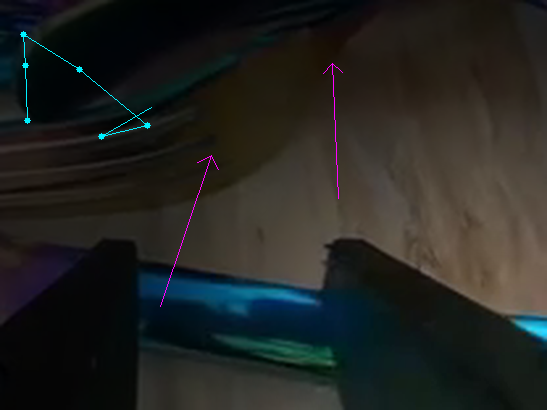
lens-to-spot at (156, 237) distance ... 11.8 cm
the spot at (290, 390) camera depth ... 10.8 cm
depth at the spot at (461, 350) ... 7.8 cm
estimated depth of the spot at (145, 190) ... 12.0 cm
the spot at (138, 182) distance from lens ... 12.0 cm
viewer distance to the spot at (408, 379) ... 8.4 cm
